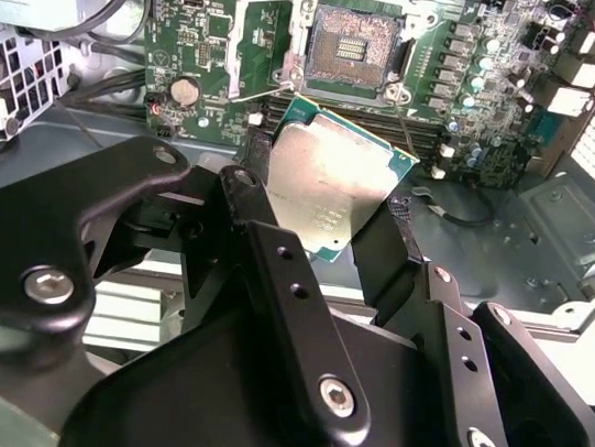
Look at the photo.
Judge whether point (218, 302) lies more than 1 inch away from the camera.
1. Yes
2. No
1

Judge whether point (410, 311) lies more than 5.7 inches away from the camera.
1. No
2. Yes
1

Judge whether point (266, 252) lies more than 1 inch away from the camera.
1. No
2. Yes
2

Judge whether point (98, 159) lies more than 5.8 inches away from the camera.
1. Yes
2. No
2

